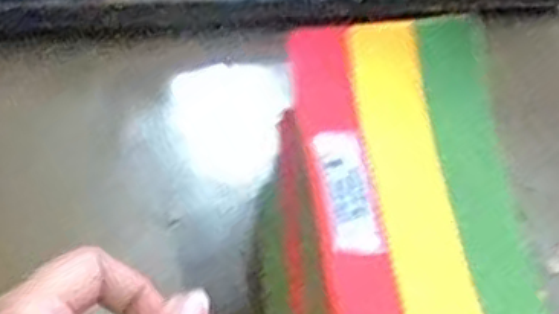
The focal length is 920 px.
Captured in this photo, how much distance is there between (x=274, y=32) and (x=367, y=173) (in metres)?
0.20

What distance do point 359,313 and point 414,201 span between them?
0.06 m

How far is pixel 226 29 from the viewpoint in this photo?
538 mm

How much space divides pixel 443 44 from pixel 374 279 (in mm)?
125

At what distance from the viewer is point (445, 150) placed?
1.284 ft

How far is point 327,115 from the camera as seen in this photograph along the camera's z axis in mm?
389

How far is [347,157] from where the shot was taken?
0.37 meters

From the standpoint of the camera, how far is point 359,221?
0.35m

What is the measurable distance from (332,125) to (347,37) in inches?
1.96

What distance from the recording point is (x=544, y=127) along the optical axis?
21.83 inches

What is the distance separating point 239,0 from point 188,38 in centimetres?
3.6

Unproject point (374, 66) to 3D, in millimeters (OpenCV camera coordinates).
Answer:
(40, -39, 405)

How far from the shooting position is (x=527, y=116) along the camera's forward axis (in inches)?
21.76

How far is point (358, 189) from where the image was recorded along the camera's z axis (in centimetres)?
36.5

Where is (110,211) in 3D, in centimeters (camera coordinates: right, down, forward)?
(-10.2, 3.3, 55.0)

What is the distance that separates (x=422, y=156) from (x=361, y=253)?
60 mm

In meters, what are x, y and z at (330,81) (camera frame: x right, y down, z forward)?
(0.021, -0.032, 0.399)

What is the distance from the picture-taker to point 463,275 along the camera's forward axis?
1.151 ft
